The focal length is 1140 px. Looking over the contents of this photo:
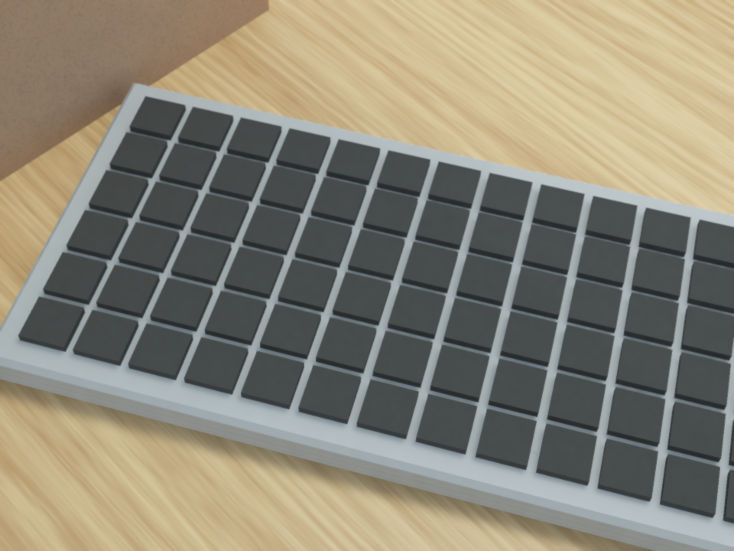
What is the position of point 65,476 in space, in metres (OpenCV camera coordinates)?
(-0.095, 0.063, 0.362)

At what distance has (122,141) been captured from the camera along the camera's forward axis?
1.377 ft

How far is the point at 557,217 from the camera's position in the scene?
1.326 feet

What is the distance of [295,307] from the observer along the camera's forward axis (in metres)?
0.383

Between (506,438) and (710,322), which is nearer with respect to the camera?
(506,438)

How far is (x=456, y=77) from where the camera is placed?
0.466 meters

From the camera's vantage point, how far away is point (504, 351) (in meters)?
0.372

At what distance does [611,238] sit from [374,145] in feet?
0.306

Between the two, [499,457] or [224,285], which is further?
[224,285]

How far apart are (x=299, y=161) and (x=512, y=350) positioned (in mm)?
107

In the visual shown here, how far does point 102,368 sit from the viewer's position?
36.8 cm

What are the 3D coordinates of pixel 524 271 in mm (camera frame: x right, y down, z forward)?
(54, -1, 390)

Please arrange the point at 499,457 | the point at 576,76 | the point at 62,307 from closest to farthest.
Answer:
the point at 499,457
the point at 62,307
the point at 576,76

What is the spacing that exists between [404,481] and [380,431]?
0.018m

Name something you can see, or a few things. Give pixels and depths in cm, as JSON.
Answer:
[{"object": "keyboard", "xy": [397, 317], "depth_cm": 37.9}]

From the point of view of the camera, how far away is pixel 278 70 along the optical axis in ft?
1.529

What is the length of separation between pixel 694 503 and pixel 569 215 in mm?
112

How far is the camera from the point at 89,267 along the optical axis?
1.270ft
